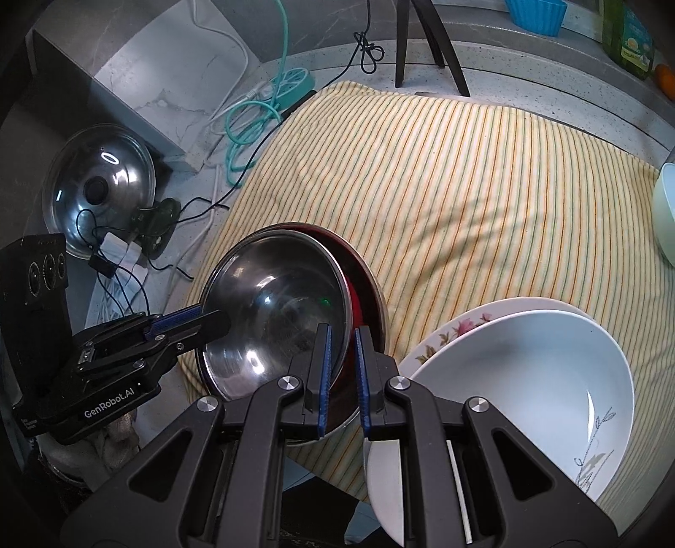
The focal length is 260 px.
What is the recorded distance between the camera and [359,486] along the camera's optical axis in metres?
0.16

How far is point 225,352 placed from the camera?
162 mm

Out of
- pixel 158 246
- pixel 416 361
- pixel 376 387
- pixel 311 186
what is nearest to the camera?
pixel 376 387

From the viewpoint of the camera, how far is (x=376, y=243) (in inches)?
8.66

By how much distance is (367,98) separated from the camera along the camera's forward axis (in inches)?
11.59

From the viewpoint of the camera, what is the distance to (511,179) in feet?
0.61

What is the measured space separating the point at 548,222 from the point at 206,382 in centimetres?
28.5

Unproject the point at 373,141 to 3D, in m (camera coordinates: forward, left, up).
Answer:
(0.259, -0.039, 0.138)

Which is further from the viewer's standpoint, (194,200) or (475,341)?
(194,200)

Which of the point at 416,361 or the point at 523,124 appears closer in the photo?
the point at 416,361

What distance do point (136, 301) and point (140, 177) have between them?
0.28m

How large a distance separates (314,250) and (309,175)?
0.526 ft

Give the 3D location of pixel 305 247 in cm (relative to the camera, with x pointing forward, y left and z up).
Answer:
(15.0, 1.9, 1.1)

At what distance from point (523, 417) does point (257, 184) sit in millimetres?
357

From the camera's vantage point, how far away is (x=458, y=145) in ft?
0.71

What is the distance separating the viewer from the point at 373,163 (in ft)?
0.82

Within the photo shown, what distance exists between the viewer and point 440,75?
0.31m

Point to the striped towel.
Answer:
(464, 190)

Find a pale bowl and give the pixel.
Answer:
(665, 211)

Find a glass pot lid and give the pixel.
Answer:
(101, 186)

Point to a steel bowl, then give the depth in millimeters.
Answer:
(274, 312), 175 millimeters
